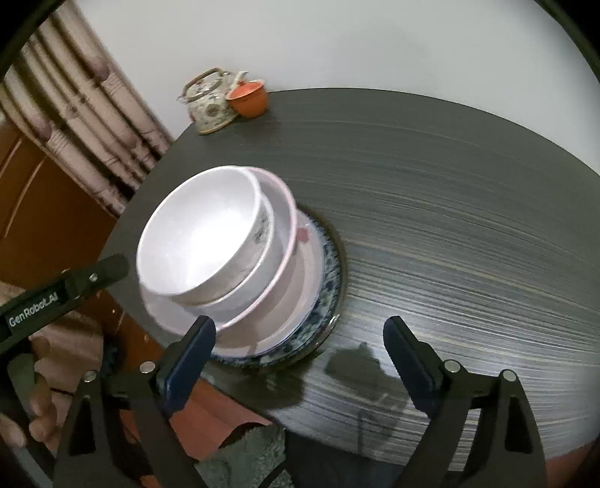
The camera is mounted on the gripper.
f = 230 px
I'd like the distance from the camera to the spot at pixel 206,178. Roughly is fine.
16 centimeters
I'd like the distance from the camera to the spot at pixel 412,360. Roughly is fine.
7 centimeters
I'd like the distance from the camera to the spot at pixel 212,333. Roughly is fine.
10 centimeters
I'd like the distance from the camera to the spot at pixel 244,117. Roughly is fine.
42 centimeters
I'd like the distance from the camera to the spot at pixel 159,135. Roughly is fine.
72 centimeters
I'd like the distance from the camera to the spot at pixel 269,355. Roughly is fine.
18 centimeters
